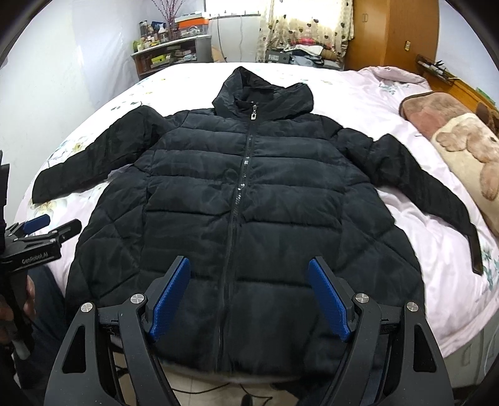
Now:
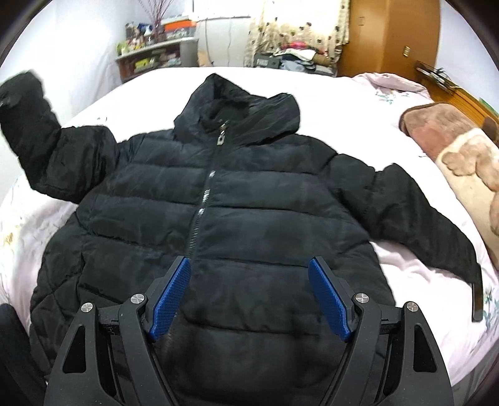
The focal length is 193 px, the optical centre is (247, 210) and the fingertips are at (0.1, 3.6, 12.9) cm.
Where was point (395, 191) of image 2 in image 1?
[387, 150]
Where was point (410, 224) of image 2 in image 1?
[400, 173]
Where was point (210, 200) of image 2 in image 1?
[252, 153]
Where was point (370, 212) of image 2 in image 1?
[369, 162]
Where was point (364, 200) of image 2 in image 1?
[363, 155]
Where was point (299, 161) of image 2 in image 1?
[314, 130]
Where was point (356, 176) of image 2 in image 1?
[357, 141]
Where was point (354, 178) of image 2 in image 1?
[356, 141]
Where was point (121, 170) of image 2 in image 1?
[174, 133]
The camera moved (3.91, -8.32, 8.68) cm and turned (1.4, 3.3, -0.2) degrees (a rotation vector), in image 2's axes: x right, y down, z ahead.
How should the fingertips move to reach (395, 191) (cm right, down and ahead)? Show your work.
Match in image 1: (387, 150)
Lens distortion: too large to triangulate
Depth by eye ≈ 23.1 cm
Right of the camera ≈ 22.8 cm
Down from the camera ≈ -2.8 cm
From the fingertips = (right, down, depth) - fingertips = (22.8, -2.8, 23.1) - (0.1, 3.6, 12.9) = (22.7, -6.4, 10.2) cm
Between the fingers? no
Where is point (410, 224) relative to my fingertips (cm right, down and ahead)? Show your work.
Match in image 1: (400, 173)
Lens distortion: too large to triangulate
Depth by eye ≈ 20.5 cm
Right of the camera ≈ 23.7 cm
Down from the camera ≈ 2.1 cm
From the fingertips = (right, down, depth) - fingertips = (23.7, 2.1, 20.5) - (0.1, 3.6, 12.9) = (23.6, -1.5, 7.6) cm
Between the fingers? no
